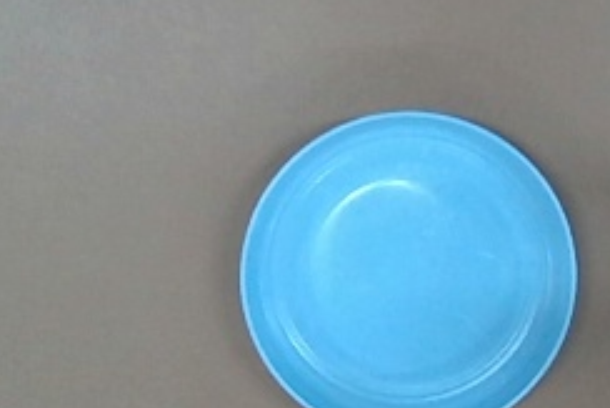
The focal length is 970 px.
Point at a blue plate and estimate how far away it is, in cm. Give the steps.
Location: (411, 274)
Endpoints: (241, 276), (578, 276)
Apparent size = 578 - 241 = 337 px
Physical size ~ 20.1 cm
Depth = focal length * physical size / apparent size = 970 * 20.1 / 337 = 57.9 cm
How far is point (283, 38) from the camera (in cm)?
58.0
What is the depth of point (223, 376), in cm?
60.9
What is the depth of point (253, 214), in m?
0.594
